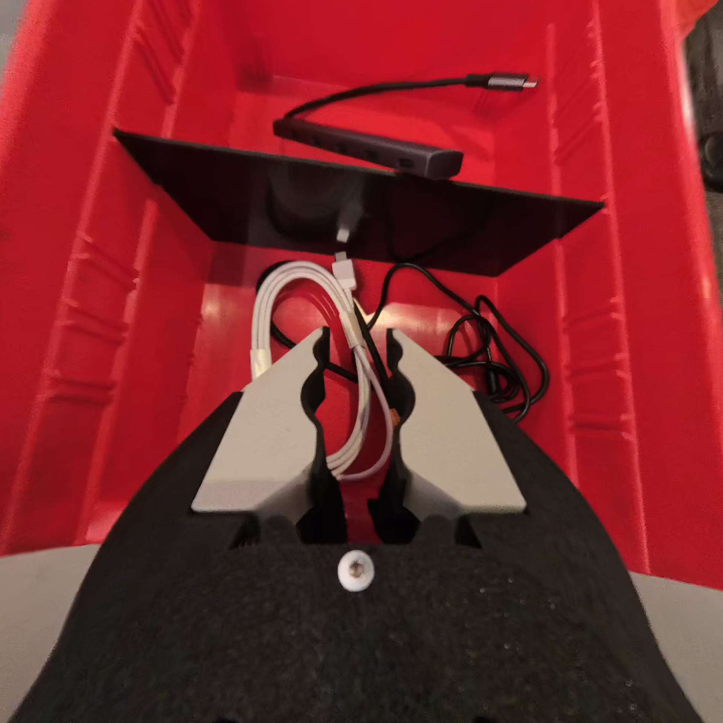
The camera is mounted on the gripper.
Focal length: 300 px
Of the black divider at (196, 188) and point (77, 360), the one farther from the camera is the black divider at (196, 188).
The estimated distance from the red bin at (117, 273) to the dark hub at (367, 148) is 0.113 m.
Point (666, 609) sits 0.178 m from the camera.
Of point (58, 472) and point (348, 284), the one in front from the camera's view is point (58, 472).
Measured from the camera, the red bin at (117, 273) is 0.117 m away.
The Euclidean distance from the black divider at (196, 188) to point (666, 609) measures 0.340 m.
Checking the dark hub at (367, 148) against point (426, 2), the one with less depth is the dark hub at (367, 148).
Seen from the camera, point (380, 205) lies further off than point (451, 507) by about 0.074 m.
